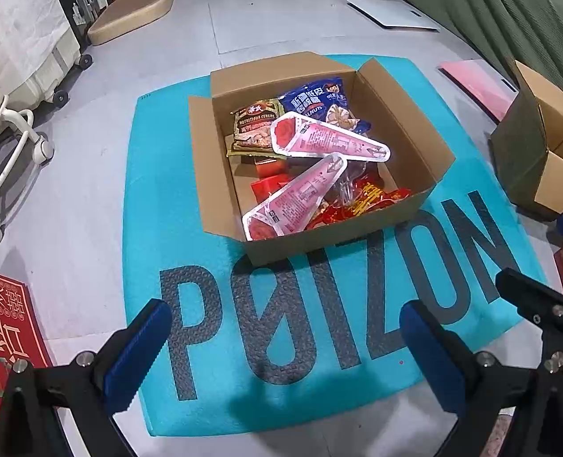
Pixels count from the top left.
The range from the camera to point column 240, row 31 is 24.1 inches.
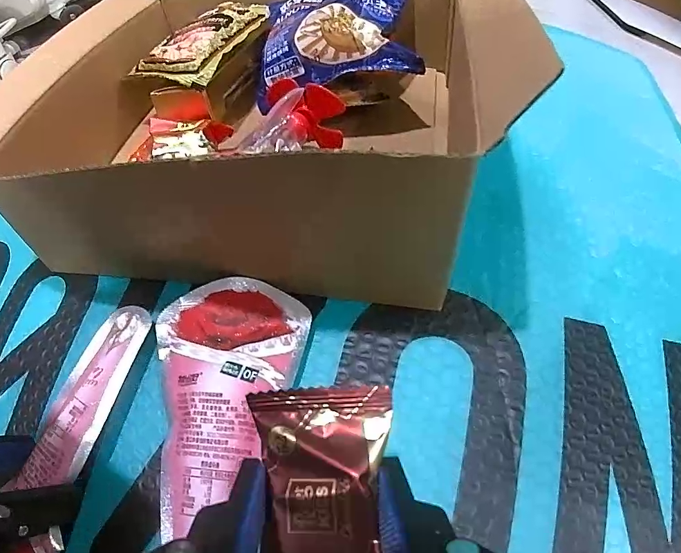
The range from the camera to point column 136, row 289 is 8.2 inches.
